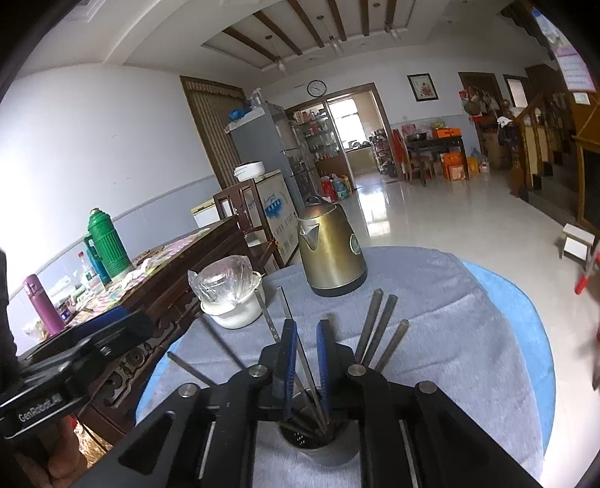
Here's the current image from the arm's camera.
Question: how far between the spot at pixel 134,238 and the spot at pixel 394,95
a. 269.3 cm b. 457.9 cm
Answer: b

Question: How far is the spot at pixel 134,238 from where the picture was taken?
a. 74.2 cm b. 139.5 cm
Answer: b

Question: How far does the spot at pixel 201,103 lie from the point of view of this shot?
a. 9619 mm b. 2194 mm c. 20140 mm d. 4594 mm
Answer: b

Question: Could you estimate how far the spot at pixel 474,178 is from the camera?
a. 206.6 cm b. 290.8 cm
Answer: b

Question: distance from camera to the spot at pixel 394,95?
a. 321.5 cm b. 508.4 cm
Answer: a

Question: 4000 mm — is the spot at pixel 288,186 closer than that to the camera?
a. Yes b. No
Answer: a

